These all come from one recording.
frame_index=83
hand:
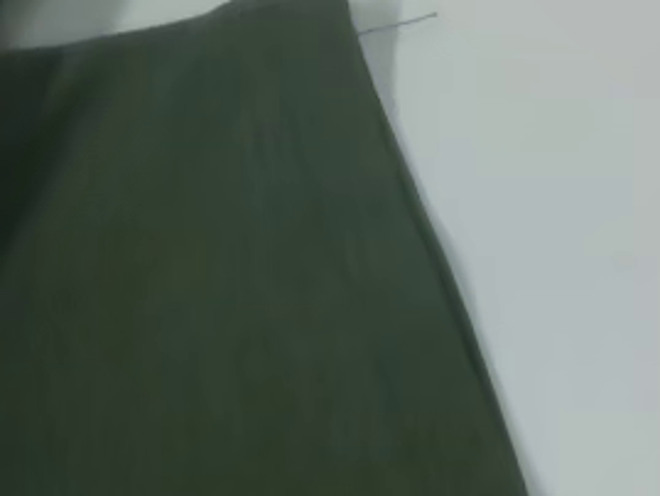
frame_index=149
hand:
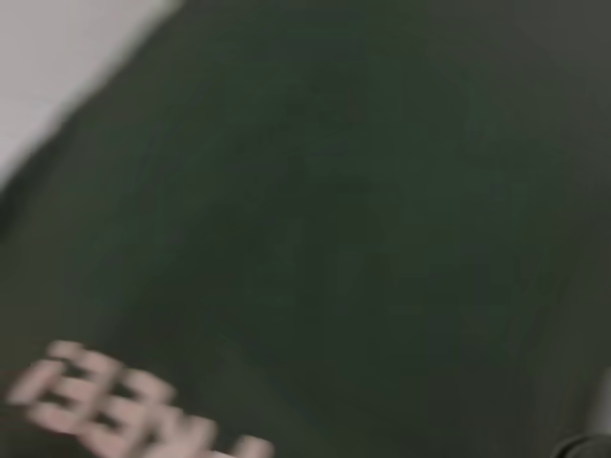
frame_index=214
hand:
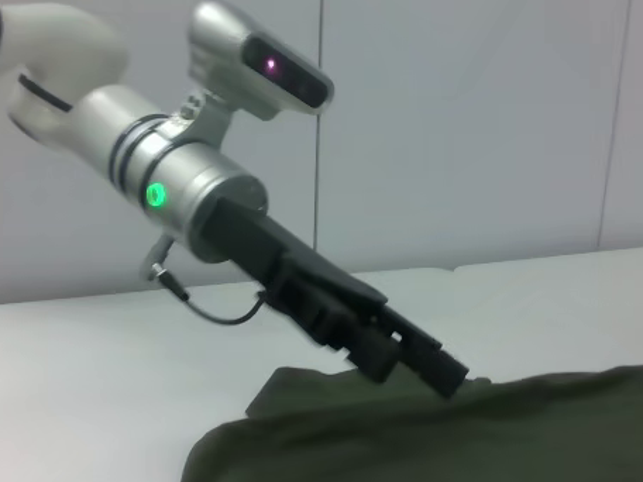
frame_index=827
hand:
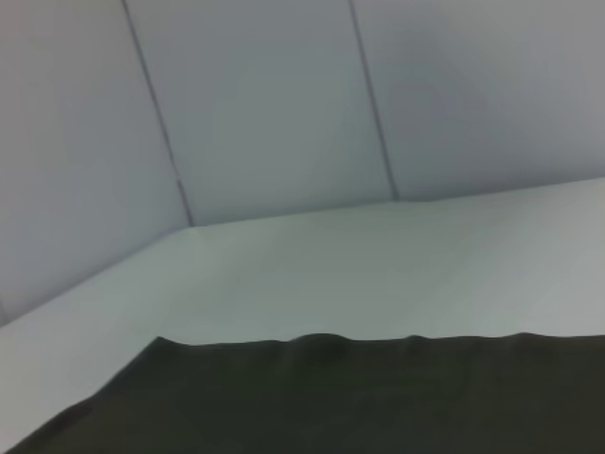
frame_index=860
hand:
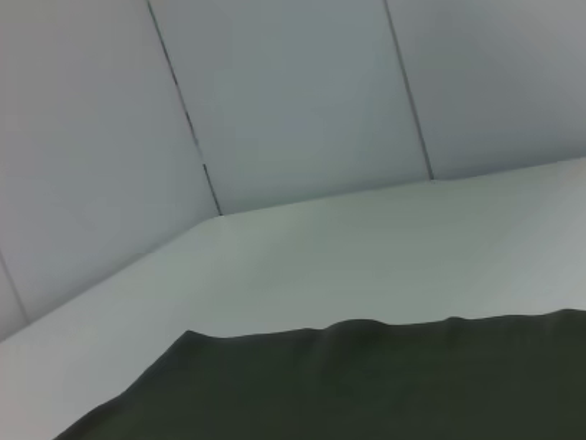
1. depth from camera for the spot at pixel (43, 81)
It's 114.7 cm away.
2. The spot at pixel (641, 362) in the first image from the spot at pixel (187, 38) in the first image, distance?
Best guess: 10.1 cm.
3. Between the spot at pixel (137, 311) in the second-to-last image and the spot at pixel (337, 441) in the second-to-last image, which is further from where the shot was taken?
I'd go with the spot at pixel (137, 311) in the second-to-last image.
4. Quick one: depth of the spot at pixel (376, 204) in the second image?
Around 43.6 cm.
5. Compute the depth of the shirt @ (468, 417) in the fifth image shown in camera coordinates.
I'd estimate 53.0 cm.
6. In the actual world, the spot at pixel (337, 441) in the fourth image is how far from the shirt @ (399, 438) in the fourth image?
roughly 4.2 cm
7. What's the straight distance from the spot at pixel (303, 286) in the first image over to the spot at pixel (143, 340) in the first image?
The distance is about 2.9 cm.
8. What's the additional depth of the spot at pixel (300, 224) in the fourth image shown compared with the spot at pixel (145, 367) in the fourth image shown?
Close to 39.9 cm.
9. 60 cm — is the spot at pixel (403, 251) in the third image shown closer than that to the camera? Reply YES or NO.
NO
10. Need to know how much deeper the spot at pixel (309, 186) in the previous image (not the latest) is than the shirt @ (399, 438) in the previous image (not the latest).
The spot at pixel (309, 186) in the previous image (not the latest) sits 67.9 cm further back.
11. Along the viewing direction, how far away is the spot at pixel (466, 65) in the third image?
I'd estimate 99.1 cm.
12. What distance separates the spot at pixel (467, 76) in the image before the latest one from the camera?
It's 101.9 cm away.
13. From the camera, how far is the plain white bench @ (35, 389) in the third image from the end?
Maybe 68.4 cm.
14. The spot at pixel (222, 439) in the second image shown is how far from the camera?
Looks like 34.4 cm.
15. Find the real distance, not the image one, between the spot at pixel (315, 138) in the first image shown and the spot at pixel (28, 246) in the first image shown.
Around 5.6 cm.
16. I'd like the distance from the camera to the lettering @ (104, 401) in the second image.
Maybe 37.7 cm.
